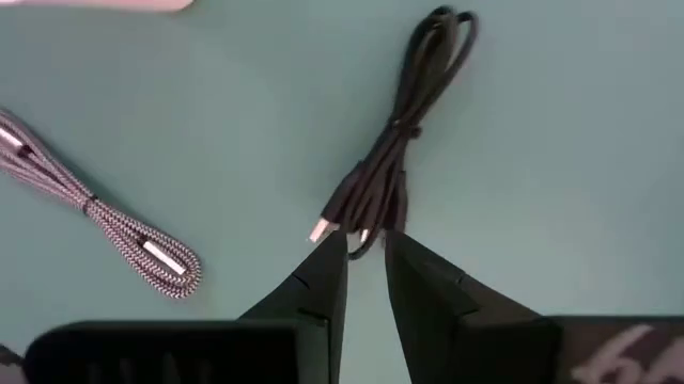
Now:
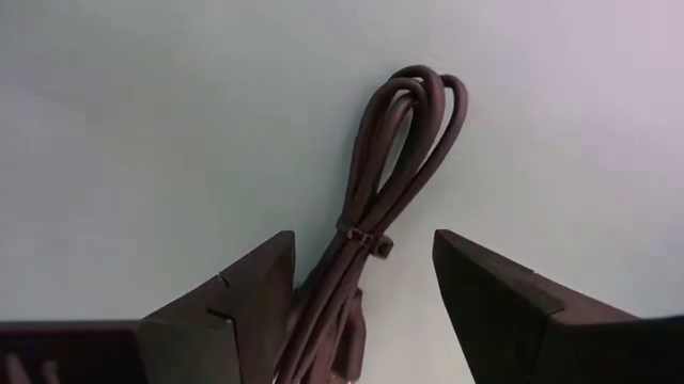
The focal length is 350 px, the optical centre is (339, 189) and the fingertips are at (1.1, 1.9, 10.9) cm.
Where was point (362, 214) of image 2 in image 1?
[403, 111]
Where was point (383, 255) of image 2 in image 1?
[416, 136]
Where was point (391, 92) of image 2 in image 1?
[427, 26]
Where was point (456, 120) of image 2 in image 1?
[471, 41]
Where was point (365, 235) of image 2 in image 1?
[403, 124]
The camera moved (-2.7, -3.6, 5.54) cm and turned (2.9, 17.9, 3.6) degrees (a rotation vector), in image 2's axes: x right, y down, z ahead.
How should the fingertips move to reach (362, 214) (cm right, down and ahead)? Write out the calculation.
Same point in image 1: (403, 111)
Lens distortion: small
Without the rotation = (403, 111) rotated by (-2.9, -17.9, -3.6) degrees = (288, 130)
Shift in y = 130 − 214 = -84 px
Pixels from centre = 130 − 189 = -59 px
Depth = (focal length × move down − pixels from centre × move ahead) / shift = (350 × (-3.6) − (-59) × 5.54) / (-84) = (-1260 − (-326.86)) / (-84) = -933.14 / (-84) = 11.1 cm
Right of the camera = (x − centre x) × depth / focal length = (362 − 339) × 11.1 / 350 = 0.7 cm
Down from the camera = (y − centre y) × depth / focal length = (214 − 189) × 11.1 / 350 = 0.8 cm
Offset = (right, down, depth) − fingertips = (0.7, 0.8, 11.1) − (1.1, 1.9, 10.9) = (-0.4, -1.1, 0.2) cm
Between the fingers? maybe
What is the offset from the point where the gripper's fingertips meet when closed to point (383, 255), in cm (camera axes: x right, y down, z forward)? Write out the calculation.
Same point in image 1: (416, 136)
Lens distortion: small
Without the rotation = (416, 136) rotated by (-2.9, -17.9, -3.6) degrees = (302, 154)
Shift in y = 154 − 255 = -101 px
Pixels from centre = 154 − 189 = -35 px
Depth = (focal length × move down − pixels from centre × move ahead) / shift = (350 × (-3.6) − (-35) × 5.54) / (-101) = (-1260 − (-193.9)) / (-101) = -1066.1 / (-101) = 10.6 cm
Right of the camera = (x − centre x) × depth / focal length = (383 − 339) × 10.6 / 350 = 1.3 cm
Down from the camera = (y − centre y) × depth / focal length = (255 − 189) × 10.6 / 350 = 2.0 cm
Offset = (right, down, depth) − fingertips = (1.3, 2.0, 10.6) − (1.1, 1.9, 10.9) = (0.2, 0.1, -0.3) cm
Between the fingers? yes
